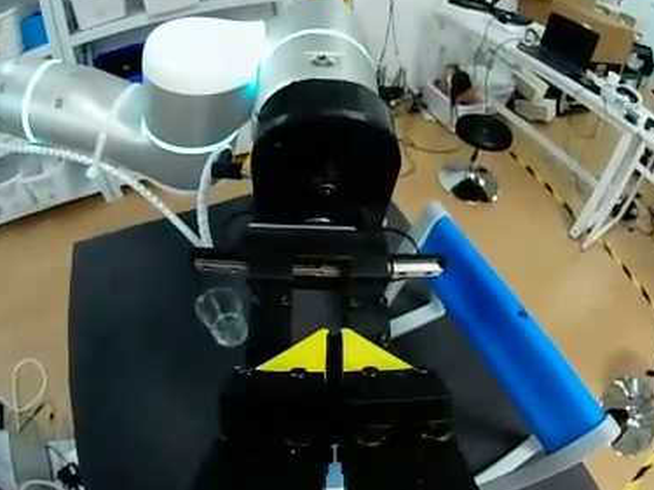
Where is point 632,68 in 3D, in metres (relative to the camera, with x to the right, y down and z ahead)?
(3.512, -1.879, 2.751)

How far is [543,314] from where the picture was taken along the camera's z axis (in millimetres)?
1426

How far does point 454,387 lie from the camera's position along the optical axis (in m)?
0.50

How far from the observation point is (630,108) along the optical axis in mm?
1133

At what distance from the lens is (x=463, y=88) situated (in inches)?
67.01

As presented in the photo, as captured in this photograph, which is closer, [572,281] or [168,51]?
[168,51]

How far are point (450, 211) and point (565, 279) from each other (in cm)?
71.3

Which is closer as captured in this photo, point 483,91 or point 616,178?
point 616,178

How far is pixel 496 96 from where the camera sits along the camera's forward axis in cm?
237.9

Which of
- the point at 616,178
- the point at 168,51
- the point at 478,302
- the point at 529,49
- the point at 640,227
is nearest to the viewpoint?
the point at 168,51

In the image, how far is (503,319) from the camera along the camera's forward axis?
0.30 metres

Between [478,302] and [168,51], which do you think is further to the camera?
[478,302]

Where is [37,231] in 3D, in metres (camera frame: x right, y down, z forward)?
(-1.692, -0.020, 1.665)

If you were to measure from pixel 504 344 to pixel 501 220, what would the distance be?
5.568 feet

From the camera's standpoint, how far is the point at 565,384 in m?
0.24

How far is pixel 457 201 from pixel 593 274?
867 millimetres

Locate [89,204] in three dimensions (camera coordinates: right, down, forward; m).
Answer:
(-1.384, -0.192, 1.819)

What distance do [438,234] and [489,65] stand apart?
9.304 feet

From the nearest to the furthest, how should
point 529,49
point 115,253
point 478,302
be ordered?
1. point 478,302
2. point 115,253
3. point 529,49

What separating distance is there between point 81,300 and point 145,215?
132.8 centimetres

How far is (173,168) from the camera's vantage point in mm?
323

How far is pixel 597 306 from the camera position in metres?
1.42

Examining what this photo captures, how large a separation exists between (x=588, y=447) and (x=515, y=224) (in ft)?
5.86
